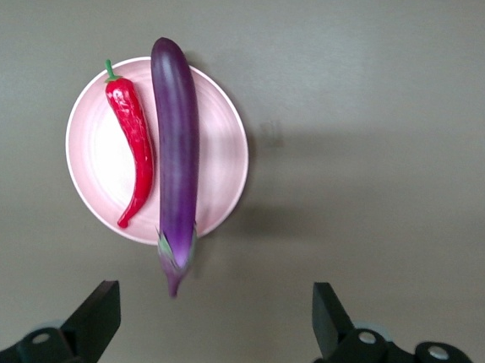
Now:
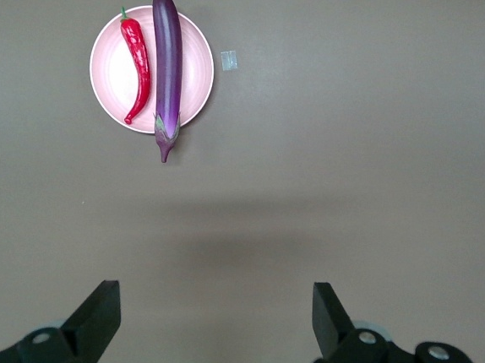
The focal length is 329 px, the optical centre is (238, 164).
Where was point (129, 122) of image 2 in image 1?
[124, 225]
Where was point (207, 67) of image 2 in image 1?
[238, 150]
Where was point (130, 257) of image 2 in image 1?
out of view
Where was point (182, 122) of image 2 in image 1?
[200, 232]
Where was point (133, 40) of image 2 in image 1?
[125, 111]
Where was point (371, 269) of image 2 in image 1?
out of view
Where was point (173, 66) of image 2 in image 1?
[184, 160]
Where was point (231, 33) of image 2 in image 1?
[275, 92]
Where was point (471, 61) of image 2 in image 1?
out of view
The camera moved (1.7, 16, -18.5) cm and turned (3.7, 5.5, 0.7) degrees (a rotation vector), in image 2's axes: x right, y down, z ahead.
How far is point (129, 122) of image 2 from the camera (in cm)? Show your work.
Same point in image 1: (124, 225)
Lens distortion: small
Corrected for the turn = (124, 225) rotated by (-3.7, -5.5, -0.7) degrees = (86, 252)
Shift in y = 252 − 122 = 130 px
Pixels from centre = 252 − 164 = 88 px
Depth = (focal length × move down − pixels from centre × move ahead) ÷ shift = (329 × 16 − 88 × (-18.5)) ÷ 130 = (5264 − (-1628)) ÷ 130 = 6892 ÷ 130 = 53.0 cm
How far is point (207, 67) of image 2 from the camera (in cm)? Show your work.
Same point in image 1: (238, 150)
Lens distortion: small
Corrected for the turn = (238, 150) rotated by (-3.7, -5.5, -0.7) degrees = (206, 171)
Shift in y = 171 − 67 = 104 px
Pixels from centre = 171 − 164 = 7 px
Depth = (focal length × move down − pixels from centre × move ahead) ÷ shift = (329 × 16 − 7 × (-18.5)) ÷ 104 = (5264 − (-129.5)) ÷ 104 = 5393.5 ÷ 104 = 51.9 cm
